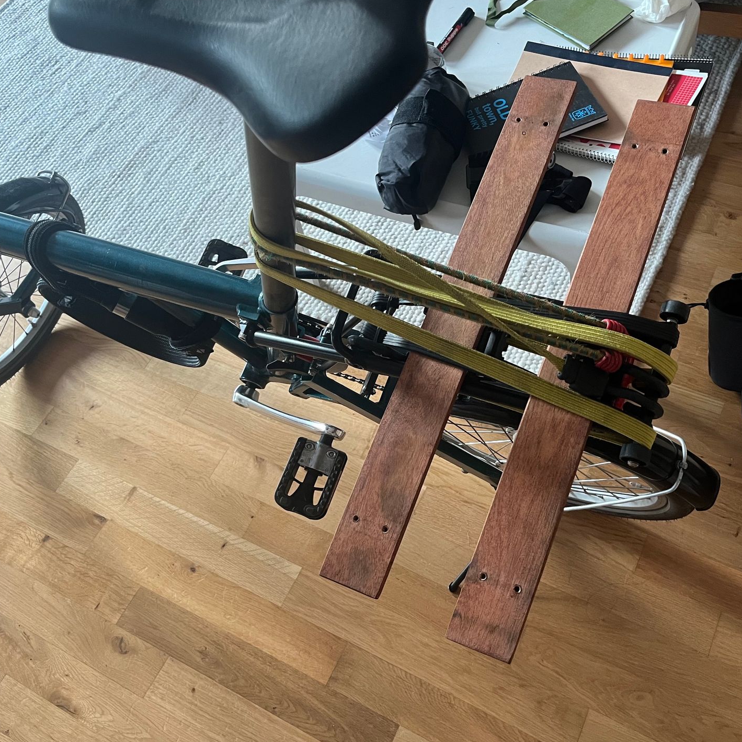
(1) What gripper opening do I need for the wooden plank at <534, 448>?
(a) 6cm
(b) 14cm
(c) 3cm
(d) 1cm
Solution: a
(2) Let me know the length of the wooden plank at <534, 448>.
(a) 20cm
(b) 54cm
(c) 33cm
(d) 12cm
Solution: b
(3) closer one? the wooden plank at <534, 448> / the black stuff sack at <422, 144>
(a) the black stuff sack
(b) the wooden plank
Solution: b
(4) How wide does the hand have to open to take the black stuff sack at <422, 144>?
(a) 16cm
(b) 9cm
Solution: b
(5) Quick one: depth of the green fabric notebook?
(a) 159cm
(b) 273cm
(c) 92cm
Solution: a
